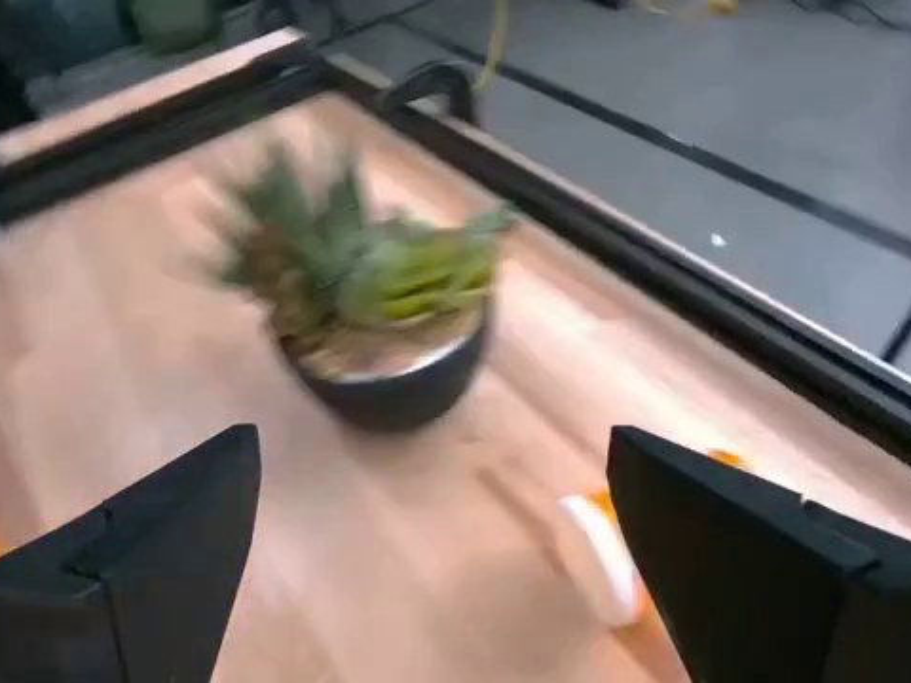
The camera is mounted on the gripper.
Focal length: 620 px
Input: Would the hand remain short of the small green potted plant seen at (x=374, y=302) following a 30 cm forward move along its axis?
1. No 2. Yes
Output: 1
